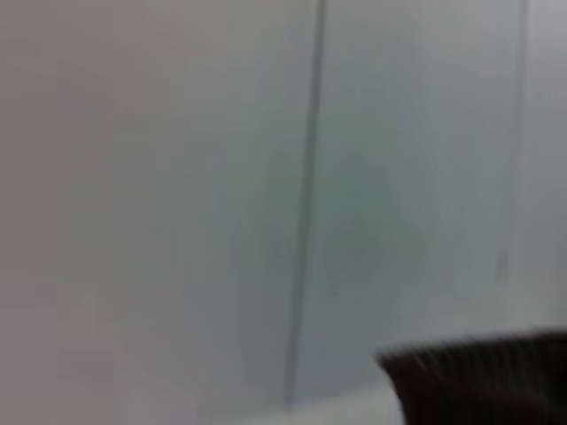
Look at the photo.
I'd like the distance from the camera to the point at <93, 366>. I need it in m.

Estimated at 0.426 meters.

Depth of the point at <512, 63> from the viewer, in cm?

Approximately 75.3 centimeters.

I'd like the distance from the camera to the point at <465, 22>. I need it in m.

0.678 meters from the camera.

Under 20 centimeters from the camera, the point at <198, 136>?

no

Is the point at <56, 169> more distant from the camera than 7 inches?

yes

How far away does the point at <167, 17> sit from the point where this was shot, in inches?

Its depth is about 16.5 inches.

